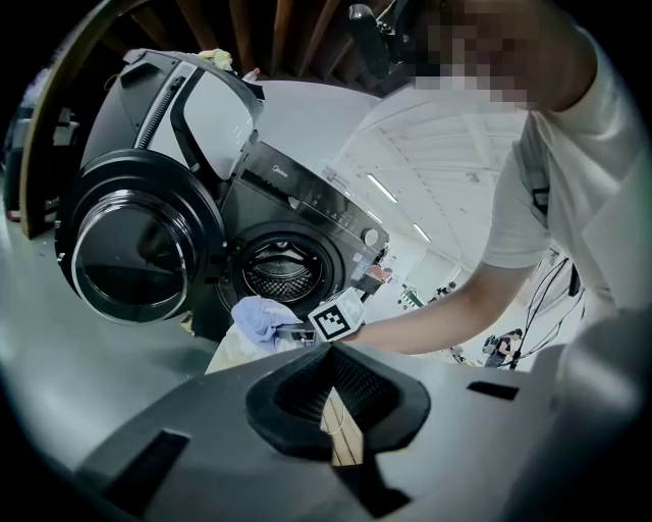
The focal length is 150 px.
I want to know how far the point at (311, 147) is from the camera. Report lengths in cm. 147.0cm.
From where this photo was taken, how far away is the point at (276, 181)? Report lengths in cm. 39.7cm.
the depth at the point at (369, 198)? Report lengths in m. 4.878m.
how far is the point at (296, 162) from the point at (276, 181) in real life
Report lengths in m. 0.081m.
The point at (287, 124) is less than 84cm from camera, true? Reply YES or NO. NO.
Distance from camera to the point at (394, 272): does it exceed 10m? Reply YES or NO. NO.
